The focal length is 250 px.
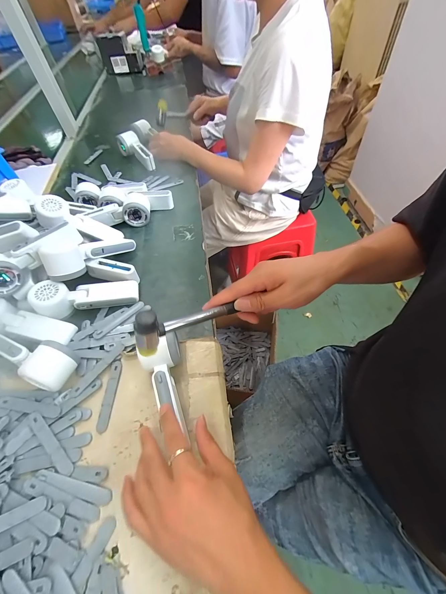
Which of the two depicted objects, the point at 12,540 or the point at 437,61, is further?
the point at 437,61

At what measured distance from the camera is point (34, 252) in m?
0.420

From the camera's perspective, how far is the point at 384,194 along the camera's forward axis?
4.623 ft

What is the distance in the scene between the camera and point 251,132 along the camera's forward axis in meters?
0.647

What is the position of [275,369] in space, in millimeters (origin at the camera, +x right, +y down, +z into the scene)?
(98, 135, 469)

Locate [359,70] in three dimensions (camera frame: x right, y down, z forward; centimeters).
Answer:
(73.5, -122.2, 134.7)

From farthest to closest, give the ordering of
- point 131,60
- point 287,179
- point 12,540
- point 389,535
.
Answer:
point 131,60 → point 287,179 → point 389,535 → point 12,540

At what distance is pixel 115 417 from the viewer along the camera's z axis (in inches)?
13.48

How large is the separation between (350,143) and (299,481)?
5.755 ft

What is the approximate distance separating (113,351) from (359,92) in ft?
6.096

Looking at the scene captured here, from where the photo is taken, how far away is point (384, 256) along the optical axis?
341 millimetres

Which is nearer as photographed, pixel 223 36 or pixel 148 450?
pixel 148 450

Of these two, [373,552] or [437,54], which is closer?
[373,552]

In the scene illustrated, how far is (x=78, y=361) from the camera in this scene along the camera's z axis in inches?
15.13

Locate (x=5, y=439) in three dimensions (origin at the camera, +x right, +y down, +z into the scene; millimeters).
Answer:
(-279, 183, 321)

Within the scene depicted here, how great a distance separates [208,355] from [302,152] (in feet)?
2.015

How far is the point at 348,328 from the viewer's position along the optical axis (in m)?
1.138

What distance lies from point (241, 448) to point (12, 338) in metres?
0.399

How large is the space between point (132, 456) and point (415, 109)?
177.8 cm

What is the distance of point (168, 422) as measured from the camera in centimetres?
26.9

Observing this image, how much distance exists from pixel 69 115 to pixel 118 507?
1197 millimetres

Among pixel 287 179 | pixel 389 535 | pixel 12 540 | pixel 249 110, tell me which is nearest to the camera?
pixel 12 540

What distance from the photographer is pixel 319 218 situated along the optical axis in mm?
1611
